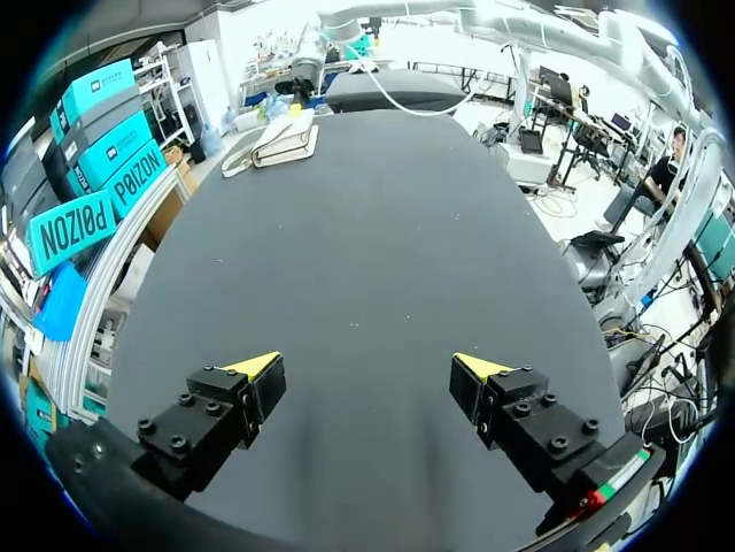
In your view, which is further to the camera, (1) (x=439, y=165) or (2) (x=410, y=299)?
(1) (x=439, y=165)

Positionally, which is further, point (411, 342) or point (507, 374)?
point (411, 342)

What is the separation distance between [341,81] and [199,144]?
2706 millimetres

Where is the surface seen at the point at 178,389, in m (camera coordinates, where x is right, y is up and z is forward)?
(-0.218, -0.133, 0.194)

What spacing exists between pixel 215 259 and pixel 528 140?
6.941ft

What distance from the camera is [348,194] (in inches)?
14.59

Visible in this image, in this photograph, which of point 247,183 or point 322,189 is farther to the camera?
point 247,183

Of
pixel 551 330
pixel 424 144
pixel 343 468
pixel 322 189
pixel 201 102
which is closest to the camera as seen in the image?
pixel 343 468

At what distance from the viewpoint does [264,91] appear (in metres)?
3.369

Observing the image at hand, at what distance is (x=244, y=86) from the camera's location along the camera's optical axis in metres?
3.182

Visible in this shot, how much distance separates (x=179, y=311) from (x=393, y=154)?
46.8 centimetres

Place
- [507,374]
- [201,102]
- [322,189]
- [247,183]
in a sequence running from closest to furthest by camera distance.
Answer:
[507,374]
[322,189]
[247,183]
[201,102]

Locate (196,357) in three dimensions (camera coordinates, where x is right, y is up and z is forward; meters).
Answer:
(-0.197, -0.096, 0.220)

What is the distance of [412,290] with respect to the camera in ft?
0.849

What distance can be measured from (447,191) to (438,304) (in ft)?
0.692

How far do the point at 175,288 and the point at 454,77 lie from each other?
5.658 m

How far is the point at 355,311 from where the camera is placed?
9.78 inches

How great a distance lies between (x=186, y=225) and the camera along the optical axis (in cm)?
37.4

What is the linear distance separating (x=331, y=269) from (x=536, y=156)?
202.9cm

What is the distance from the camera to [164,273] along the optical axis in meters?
0.305

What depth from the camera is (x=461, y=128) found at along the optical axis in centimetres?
55.5

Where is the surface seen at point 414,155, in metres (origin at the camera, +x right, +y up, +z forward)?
(0.095, 0.239, 0.445)

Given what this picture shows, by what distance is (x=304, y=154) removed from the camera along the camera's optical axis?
0.470m
